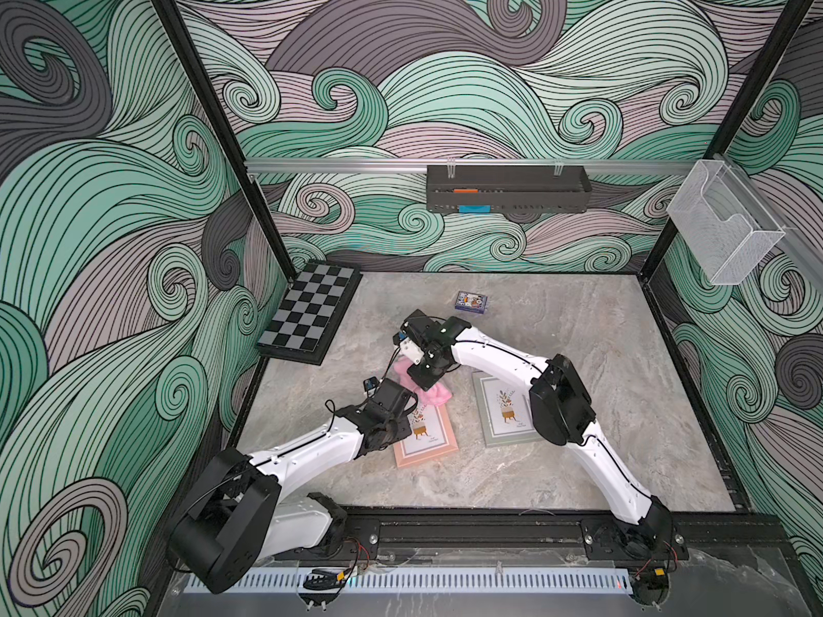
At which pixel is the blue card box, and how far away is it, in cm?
(466, 302), 113.9 cm
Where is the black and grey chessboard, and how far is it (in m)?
(302, 329), 1.046 m
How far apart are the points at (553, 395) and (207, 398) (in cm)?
77.4
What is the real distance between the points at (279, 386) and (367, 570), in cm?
48.9
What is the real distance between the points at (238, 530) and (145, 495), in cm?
43.7
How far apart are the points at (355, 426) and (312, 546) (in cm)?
20.9
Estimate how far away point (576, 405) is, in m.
0.618
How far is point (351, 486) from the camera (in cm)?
82.0
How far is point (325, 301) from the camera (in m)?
1.110
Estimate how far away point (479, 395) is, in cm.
94.5
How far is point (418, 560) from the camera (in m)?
0.729
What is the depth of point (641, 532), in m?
0.638
